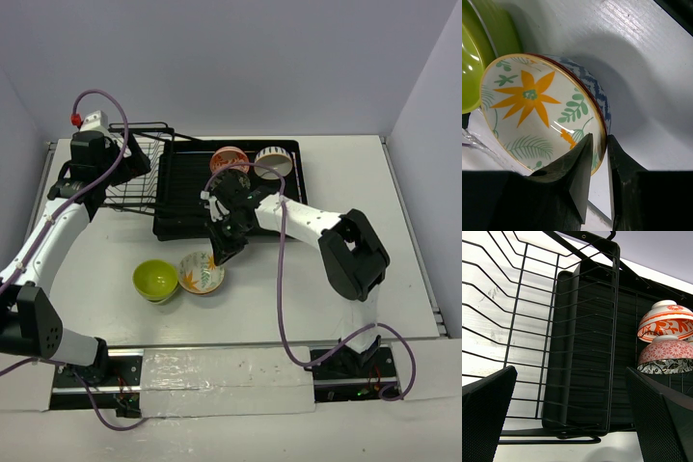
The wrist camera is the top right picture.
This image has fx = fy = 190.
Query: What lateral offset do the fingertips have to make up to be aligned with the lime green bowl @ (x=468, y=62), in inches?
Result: Roughly 5.4 inches left for the lime green bowl @ (x=468, y=62).
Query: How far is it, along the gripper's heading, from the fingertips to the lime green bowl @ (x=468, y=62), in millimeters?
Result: That'd be 83 millimeters.
